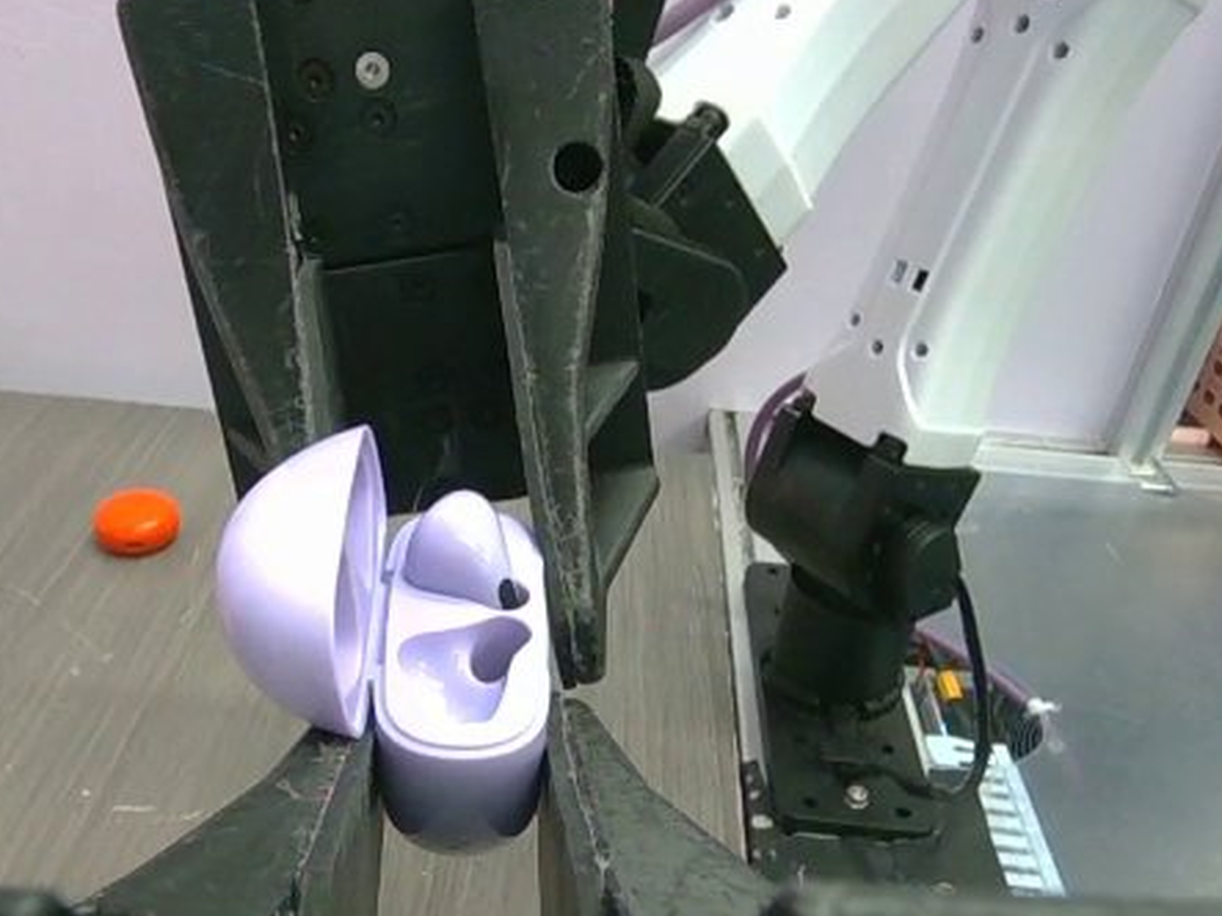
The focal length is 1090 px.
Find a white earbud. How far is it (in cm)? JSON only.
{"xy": [456, 558], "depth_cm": 13.5}
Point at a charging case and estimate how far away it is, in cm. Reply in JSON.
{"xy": [346, 644], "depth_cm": 12.0}
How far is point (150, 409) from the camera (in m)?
0.783
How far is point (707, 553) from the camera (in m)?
0.650
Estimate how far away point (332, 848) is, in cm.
9.2
